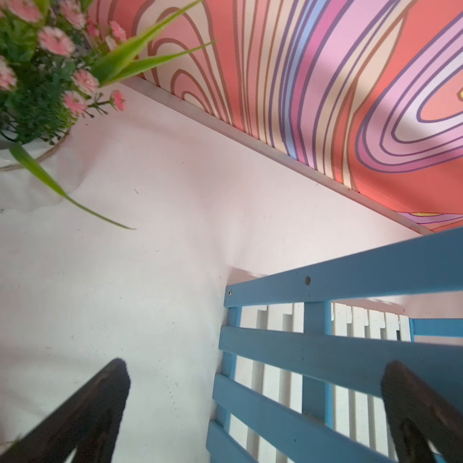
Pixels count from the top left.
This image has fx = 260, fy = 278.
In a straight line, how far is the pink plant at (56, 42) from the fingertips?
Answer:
13.9 cm
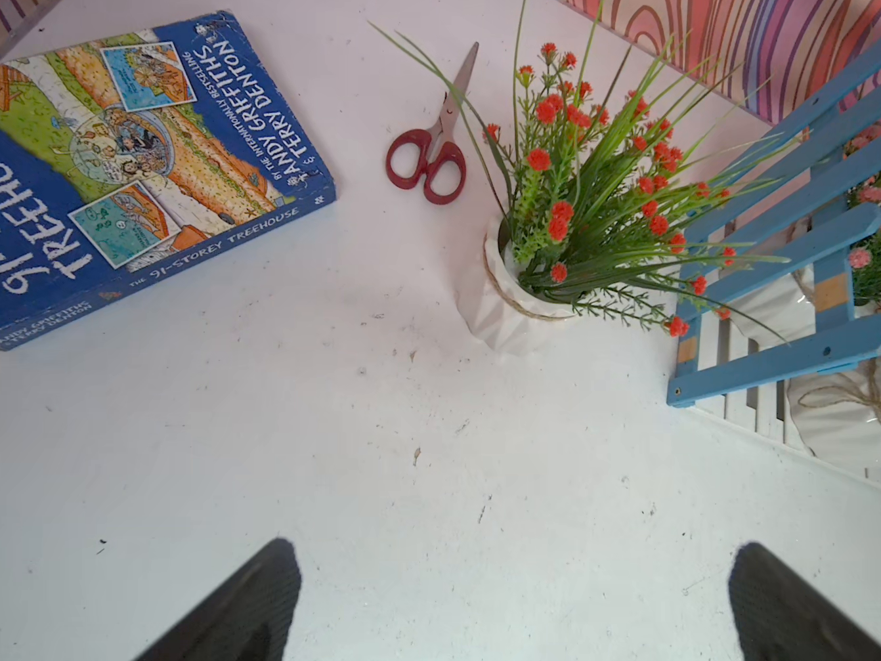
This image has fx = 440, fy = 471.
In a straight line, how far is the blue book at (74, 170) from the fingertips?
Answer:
31.8 cm
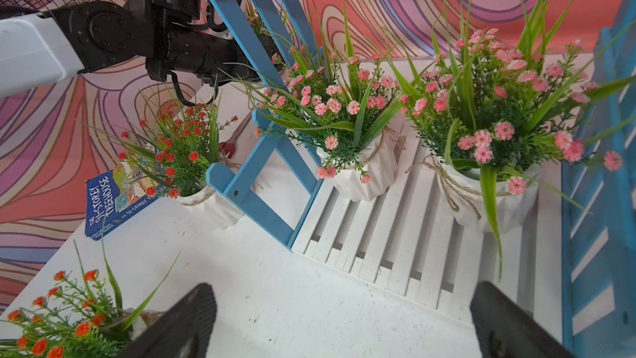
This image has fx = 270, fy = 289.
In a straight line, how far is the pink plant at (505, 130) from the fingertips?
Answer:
14.0 cm
